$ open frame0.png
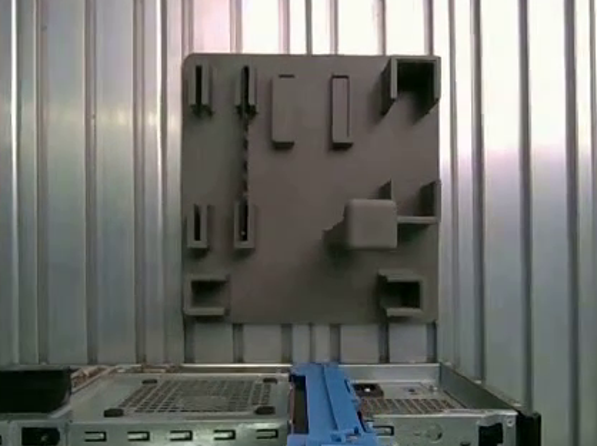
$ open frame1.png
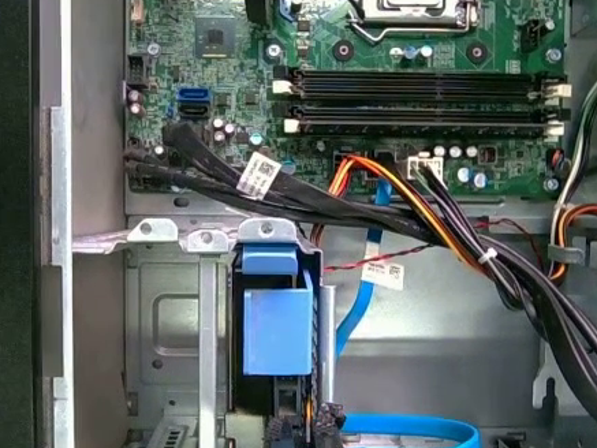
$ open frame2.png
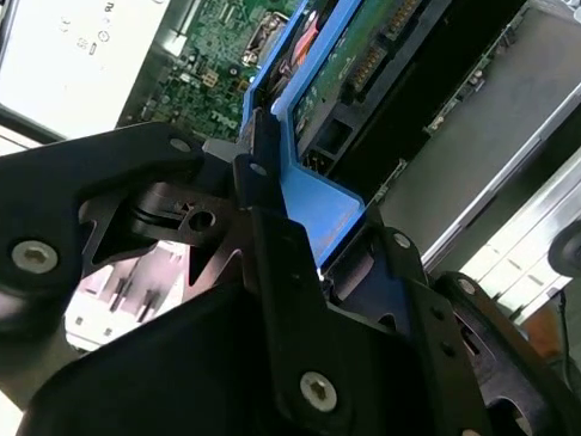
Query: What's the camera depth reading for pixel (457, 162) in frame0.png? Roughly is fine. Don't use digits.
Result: Four hundred seventy-one millimetres.
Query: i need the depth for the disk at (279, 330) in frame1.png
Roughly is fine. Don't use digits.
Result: One hundred sixty-four millimetres.
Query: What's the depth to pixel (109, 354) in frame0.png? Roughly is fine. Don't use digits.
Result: Four hundred forty-six millimetres.
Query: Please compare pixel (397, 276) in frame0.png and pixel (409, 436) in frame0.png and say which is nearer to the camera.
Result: Pixel (409, 436) in frame0.png.
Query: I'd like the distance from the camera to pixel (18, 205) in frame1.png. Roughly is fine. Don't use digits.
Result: One hundred forty-one millimetres.
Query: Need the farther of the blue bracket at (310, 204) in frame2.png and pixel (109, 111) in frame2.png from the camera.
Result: Pixel (109, 111) in frame2.png.
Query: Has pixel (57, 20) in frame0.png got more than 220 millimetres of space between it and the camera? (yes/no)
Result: Yes.
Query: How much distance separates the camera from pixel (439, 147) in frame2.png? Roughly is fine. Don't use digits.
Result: Four hundred thirty-five millimetres.
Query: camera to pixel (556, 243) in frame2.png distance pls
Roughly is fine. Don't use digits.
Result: Five hundred fifty millimetres.
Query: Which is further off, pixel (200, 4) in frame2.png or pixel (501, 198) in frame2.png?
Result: Pixel (200, 4) in frame2.png.
